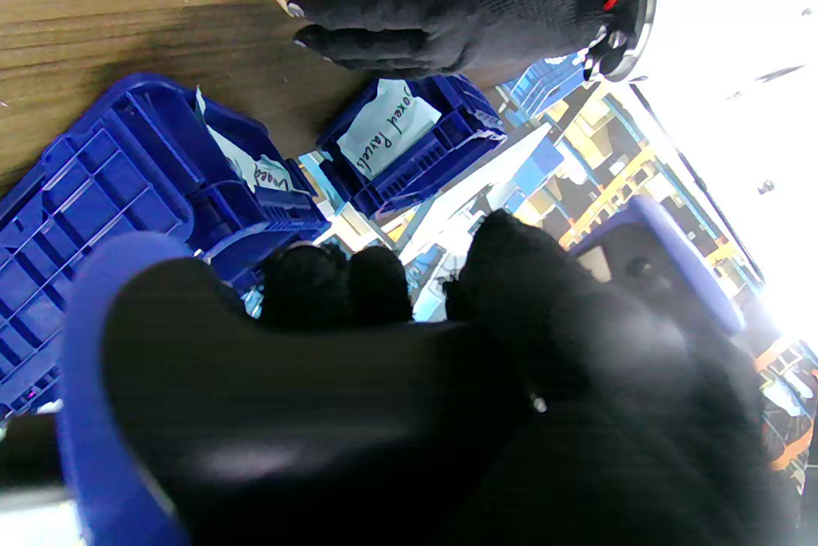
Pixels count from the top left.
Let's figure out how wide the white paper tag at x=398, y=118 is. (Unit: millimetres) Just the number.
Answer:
80
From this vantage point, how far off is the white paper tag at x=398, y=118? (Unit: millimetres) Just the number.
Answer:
531
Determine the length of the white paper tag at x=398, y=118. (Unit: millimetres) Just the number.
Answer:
122
